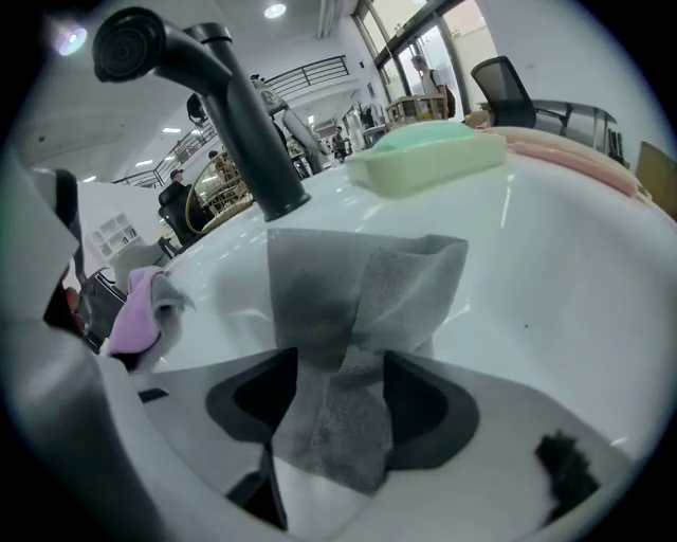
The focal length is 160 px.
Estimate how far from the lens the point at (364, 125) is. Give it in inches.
135.6
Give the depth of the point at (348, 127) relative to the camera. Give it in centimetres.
404.6
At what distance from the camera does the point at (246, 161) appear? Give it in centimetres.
8.6
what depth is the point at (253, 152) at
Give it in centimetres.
8.3
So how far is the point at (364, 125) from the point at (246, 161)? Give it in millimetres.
5277
